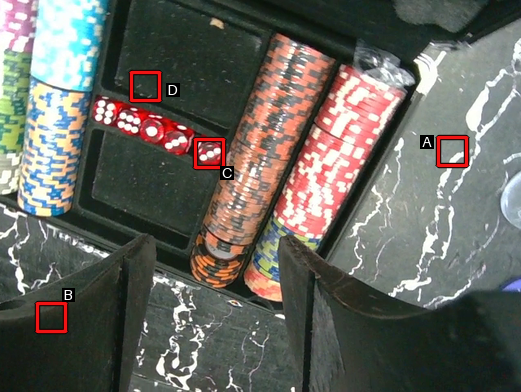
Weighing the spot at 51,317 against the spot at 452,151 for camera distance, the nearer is the spot at 51,317.
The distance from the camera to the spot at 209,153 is 24 centimeters.
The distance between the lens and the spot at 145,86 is 25 centimeters.
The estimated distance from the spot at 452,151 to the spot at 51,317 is 26 centimeters.
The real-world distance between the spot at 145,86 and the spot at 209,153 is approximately 7 centimeters.
